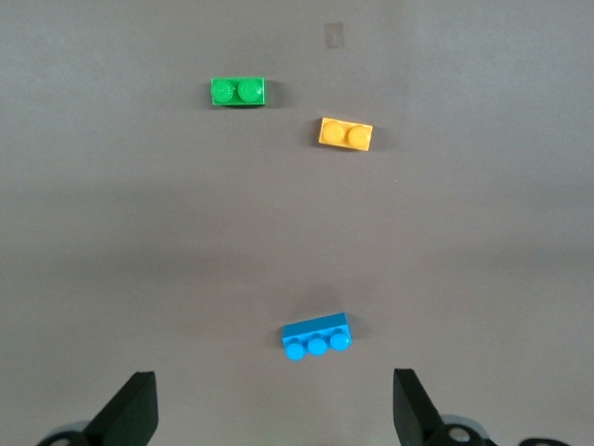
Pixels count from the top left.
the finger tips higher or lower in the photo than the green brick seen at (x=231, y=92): lower
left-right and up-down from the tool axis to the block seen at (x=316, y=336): right: 3 centimetres and down: 12 centimetres
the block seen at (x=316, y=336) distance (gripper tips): 40 centimetres
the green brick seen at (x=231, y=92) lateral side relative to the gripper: left
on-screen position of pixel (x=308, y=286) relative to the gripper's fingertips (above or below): above
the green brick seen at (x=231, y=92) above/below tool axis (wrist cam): up: 19 centimetres
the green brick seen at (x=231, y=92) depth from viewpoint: 46 centimetres
